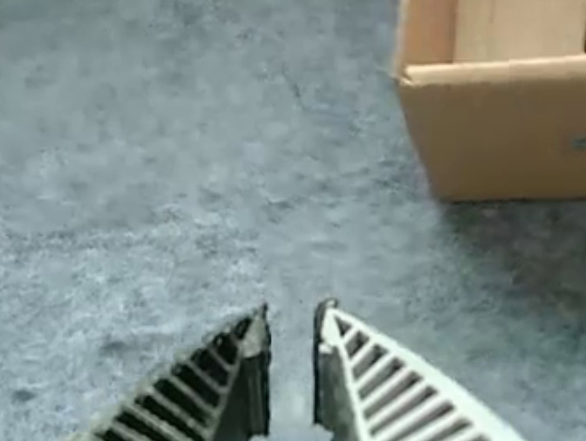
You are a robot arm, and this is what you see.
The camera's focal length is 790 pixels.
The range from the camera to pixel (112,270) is 23.0cm.
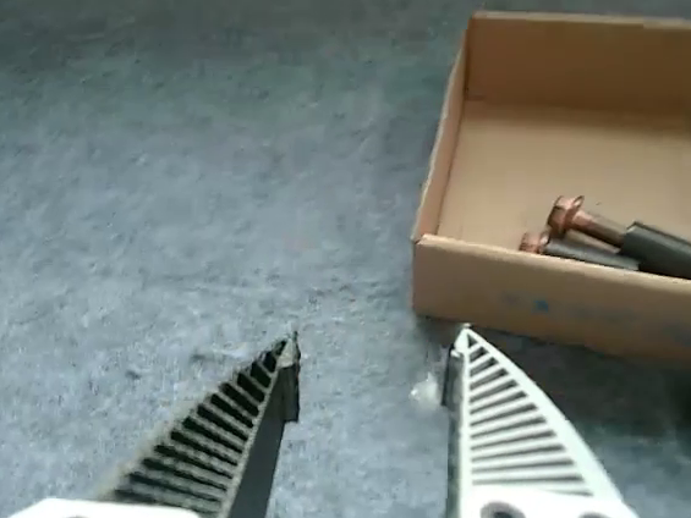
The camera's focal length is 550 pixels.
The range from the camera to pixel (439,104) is 31.7cm.
